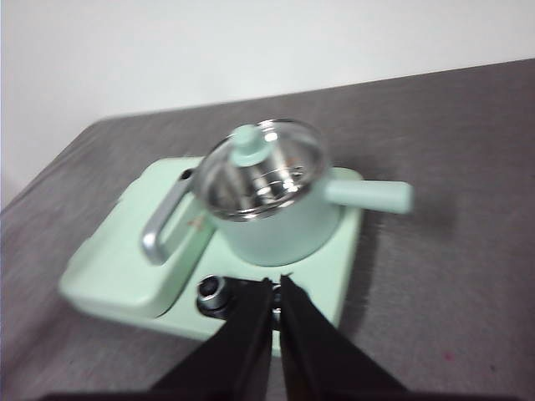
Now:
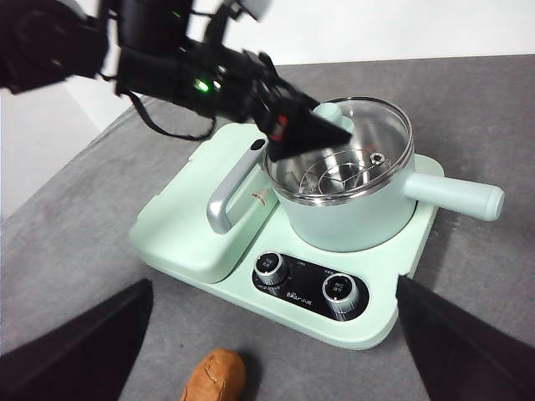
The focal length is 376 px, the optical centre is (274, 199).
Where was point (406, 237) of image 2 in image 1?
[337, 241]
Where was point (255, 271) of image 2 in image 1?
[198, 297]
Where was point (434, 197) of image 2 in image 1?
[354, 199]
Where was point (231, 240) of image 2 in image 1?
[169, 270]
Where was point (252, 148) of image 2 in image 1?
[182, 177]
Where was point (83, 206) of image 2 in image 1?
[8, 265]
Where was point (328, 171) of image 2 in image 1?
[260, 191]
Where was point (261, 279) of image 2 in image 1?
[205, 304]
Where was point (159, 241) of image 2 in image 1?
[93, 284]
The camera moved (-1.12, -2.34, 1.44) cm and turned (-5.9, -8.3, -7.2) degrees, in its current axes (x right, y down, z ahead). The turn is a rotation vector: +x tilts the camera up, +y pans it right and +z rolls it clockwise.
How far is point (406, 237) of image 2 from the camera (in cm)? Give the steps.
Same point in image 1: (337, 241)
Lens distortion: small
With the camera's turn undone = (337, 241) rotated by (5.9, 8.3, 7.2) degrees = (390, 214)
Disparity in y = 214 - 237 = -23 px
Pixels from centre = 214 - 199 = 15 px
Depth = (focal length * move down - pixels from centre * move ahead) / disparity = (376 * (-2.34) - 15 * 1.44) / (-23) = (-879.84 - 21.6) / (-23) = -901.44 / (-23) = 39.2 cm
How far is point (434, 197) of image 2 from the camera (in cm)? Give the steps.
Same point in image 1: (354, 199)
Lens distortion: small
With the camera's turn undone = (354, 199) rotated by (5.9, 8.3, 7.2) degrees = (415, 173)
Disparity in y = 173 - 197 = -24 px
Pixels from centre = 173 - 199 = -26 px
Depth = (focal length * move down - pixels from centre * move ahead) / disparity = (376 * (-2.34) - (-26) * 1.44) / (-24) = (-879.84 - (-37.44)) / (-24) = -842.4 / (-24) = 35.1 cm
